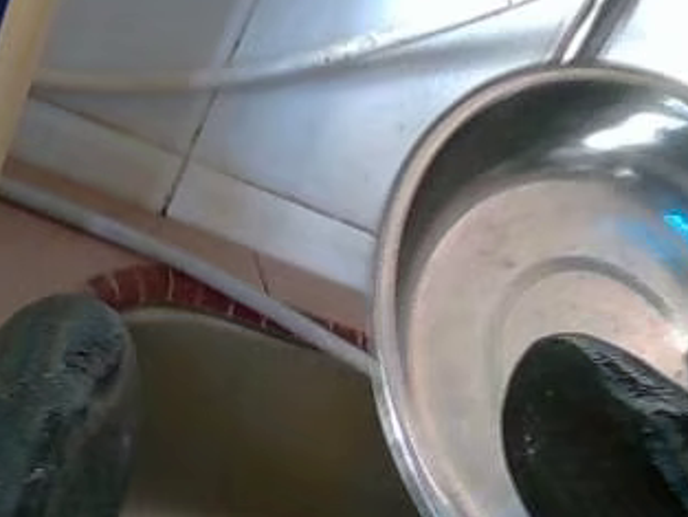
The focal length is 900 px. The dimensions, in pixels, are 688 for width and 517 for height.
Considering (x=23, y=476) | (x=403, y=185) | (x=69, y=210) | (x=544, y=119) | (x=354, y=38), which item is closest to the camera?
(x=23, y=476)

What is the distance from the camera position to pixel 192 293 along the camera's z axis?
0.437 metres

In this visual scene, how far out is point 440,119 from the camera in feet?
0.674

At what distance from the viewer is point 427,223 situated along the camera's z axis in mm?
205

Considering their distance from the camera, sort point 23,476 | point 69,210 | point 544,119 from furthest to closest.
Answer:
point 69,210, point 544,119, point 23,476

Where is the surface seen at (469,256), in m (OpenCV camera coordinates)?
(0.030, 0.000, 0.216)

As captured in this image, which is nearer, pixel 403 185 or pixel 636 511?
pixel 636 511

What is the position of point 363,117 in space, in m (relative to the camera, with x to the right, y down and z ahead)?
(0.010, -0.079, 0.510)

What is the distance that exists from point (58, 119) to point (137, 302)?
123mm

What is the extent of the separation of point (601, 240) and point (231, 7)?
290 millimetres

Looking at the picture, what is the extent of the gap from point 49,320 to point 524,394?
0.053 m

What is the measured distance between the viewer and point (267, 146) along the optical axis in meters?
0.502

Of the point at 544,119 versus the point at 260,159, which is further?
the point at 260,159

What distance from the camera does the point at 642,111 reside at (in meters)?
0.239

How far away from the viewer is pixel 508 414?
10.6 centimetres

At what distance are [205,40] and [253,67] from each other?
0.095ft

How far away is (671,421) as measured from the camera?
77 millimetres

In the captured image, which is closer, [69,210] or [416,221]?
[416,221]

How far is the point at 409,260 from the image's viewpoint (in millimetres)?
198

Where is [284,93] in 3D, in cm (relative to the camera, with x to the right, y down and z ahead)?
(-3.3, -9.0, 49.1)

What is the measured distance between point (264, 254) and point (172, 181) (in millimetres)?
71

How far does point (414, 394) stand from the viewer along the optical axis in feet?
0.610

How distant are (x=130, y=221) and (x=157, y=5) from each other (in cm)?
11.3
